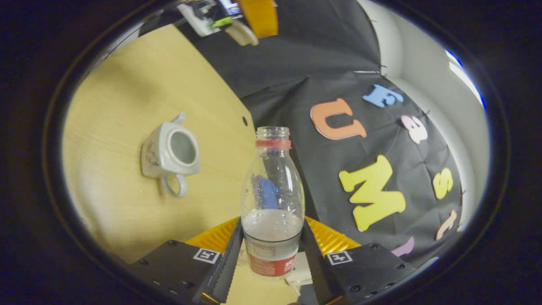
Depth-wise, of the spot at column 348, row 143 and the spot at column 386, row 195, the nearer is the spot at column 386, row 195.
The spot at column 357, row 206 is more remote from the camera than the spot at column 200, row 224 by 35.0cm.
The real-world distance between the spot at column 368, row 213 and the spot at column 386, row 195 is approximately 15.0cm.
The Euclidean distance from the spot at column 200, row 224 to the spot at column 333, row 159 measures 66.9cm.
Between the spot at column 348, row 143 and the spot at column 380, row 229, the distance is 56.8cm.
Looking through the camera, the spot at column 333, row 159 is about 68.6cm away.
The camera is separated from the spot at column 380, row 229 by 44.7cm.
